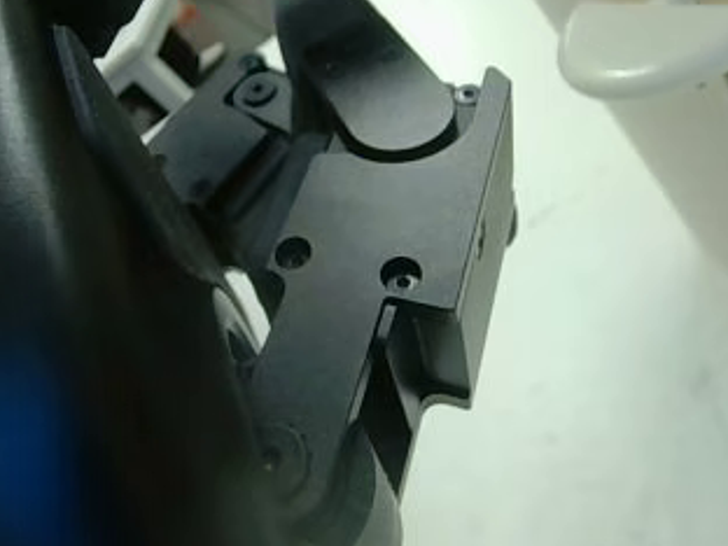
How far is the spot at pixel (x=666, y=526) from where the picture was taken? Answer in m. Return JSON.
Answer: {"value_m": 0.209}
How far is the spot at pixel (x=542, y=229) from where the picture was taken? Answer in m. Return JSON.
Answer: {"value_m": 0.302}
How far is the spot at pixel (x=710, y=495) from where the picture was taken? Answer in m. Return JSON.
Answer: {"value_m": 0.206}
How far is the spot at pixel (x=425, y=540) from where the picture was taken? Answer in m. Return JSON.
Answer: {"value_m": 0.255}
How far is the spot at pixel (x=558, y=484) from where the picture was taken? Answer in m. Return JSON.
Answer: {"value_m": 0.235}
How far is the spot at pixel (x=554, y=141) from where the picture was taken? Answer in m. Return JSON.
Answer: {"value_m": 0.328}
